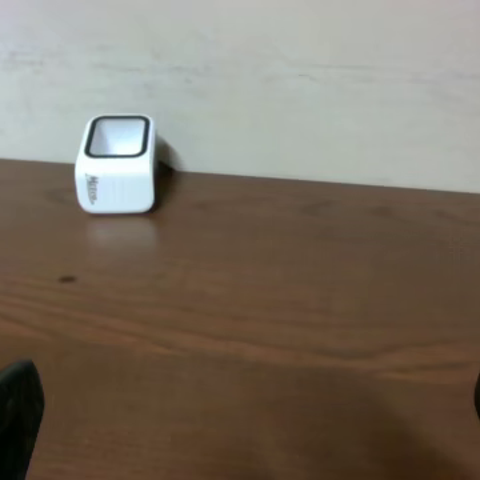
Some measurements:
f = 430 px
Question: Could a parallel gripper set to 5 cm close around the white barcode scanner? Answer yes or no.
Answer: no

